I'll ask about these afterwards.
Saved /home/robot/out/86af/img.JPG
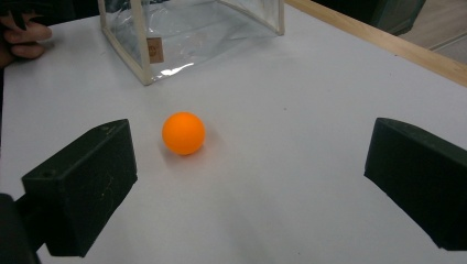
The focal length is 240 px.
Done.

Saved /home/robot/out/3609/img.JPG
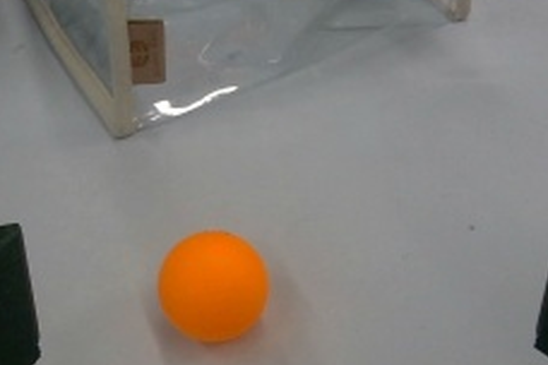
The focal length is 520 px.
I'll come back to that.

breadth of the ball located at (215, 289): 3.9 cm
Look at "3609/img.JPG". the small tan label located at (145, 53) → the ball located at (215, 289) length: 13.7 cm
